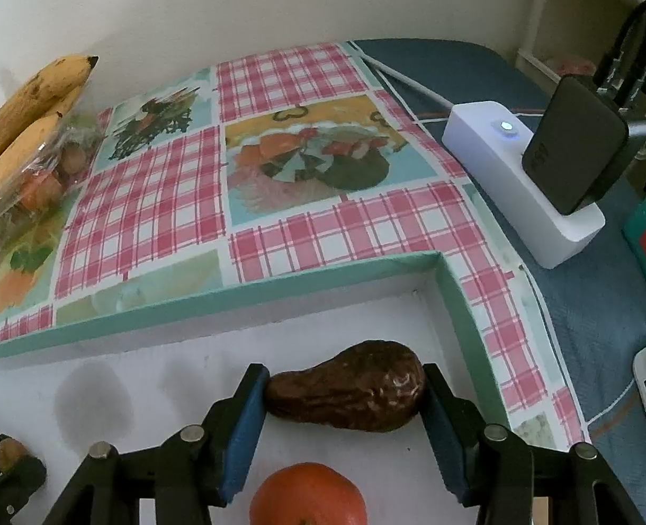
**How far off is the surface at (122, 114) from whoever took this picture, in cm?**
26.2 centimeters

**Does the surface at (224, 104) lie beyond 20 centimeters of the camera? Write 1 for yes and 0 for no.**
1

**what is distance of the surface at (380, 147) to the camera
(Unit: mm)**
186 millimeters

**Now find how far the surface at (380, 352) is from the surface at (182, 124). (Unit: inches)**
9.3 inches

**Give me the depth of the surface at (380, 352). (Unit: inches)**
4.0 inches

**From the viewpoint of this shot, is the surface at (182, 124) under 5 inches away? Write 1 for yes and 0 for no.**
0

